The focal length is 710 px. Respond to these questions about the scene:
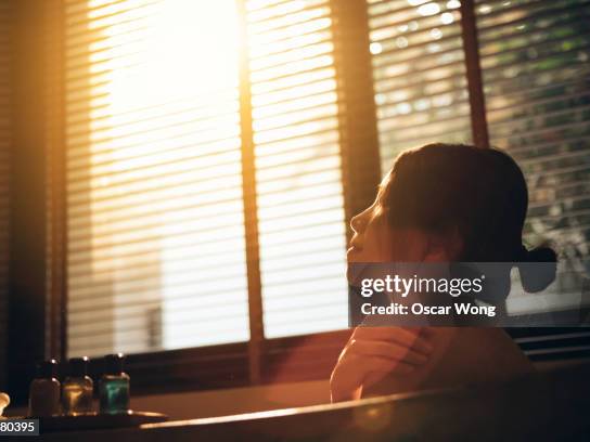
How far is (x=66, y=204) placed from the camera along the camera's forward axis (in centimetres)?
226

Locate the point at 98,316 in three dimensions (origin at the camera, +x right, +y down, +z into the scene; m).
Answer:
(-0.60, 0.29, 2.17)

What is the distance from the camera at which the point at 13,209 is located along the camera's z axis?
2.27m

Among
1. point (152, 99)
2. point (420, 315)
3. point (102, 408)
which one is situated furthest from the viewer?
point (152, 99)

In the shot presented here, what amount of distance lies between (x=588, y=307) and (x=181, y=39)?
1.40 m

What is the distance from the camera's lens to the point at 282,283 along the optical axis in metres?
1.89

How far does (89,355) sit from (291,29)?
1.13 meters

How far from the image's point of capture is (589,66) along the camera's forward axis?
1678 millimetres

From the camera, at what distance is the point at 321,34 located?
2028 mm

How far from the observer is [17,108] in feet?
7.66

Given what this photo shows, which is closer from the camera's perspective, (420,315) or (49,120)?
(420,315)

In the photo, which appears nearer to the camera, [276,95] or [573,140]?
[573,140]

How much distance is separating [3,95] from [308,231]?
1178 millimetres

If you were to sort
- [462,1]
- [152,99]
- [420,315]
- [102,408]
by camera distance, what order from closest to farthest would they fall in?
[420,315] → [102,408] → [462,1] → [152,99]

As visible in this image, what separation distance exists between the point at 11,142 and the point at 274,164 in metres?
0.93

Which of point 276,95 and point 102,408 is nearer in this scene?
point 102,408

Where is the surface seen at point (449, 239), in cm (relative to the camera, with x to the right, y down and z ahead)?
(23, 3, 106)

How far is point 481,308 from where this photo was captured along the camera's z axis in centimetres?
118

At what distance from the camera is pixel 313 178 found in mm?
1933

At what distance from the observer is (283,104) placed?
2015 mm

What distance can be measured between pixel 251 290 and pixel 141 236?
0.44 meters

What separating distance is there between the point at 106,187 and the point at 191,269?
1.37 ft

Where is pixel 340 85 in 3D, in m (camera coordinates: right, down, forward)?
(0.12, -0.37, 1.94)
